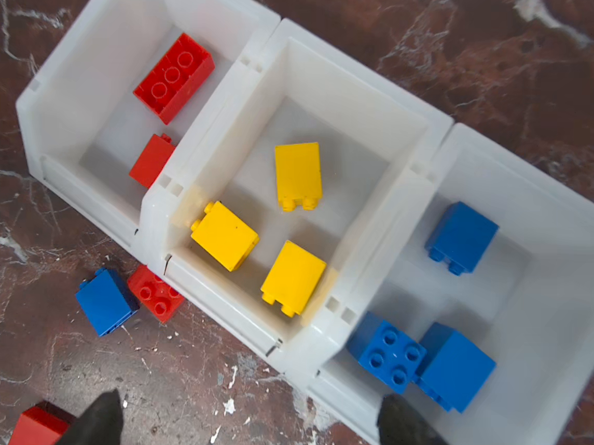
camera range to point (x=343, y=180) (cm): 28.9
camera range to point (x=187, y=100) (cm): 28.4
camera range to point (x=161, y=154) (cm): 26.8
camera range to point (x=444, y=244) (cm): 27.1
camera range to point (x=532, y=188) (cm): 21.7
